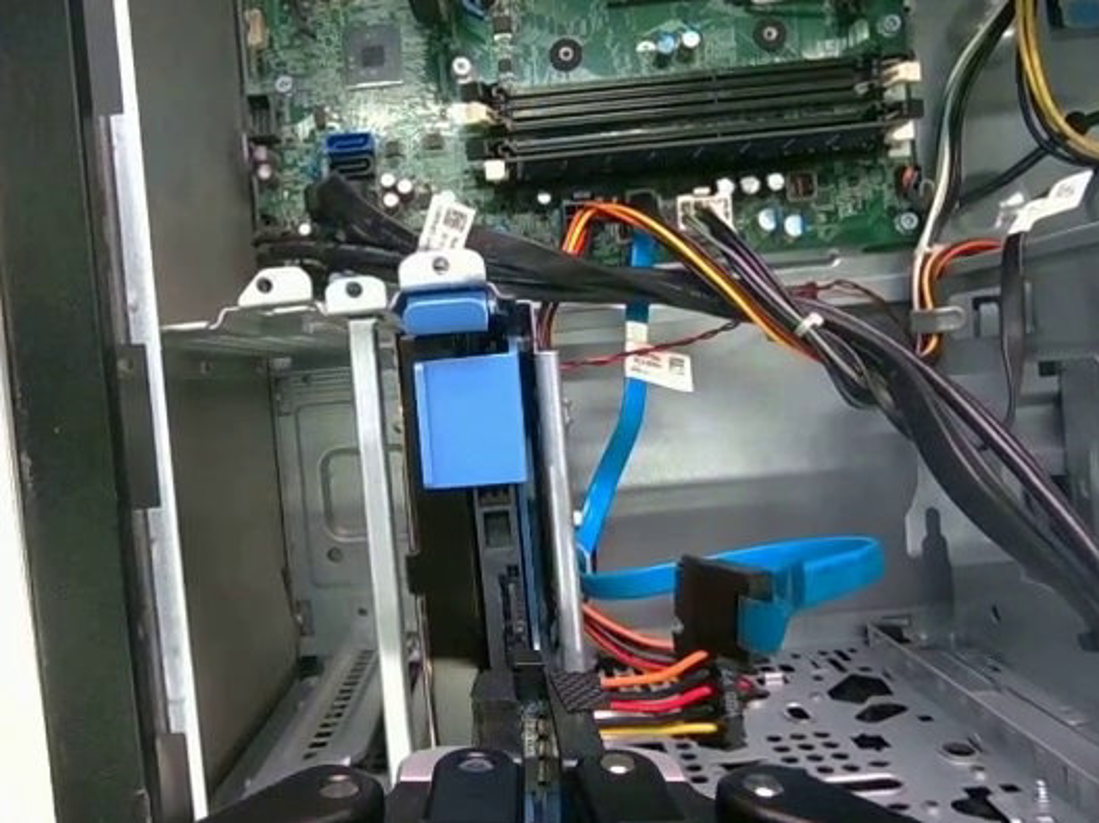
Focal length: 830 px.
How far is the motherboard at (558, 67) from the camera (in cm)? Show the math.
Real span ≈ 23.9 cm
Opposite edges: (245, 67), (912, 67)
Span in the image = 912 - 245 = 667 px
Distance from the camera = focal length * real span / span in the image = 830 * 23.9 / 667 = 29.7 cm
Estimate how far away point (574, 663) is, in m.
0.175
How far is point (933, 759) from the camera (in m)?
0.223
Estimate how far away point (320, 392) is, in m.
0.323
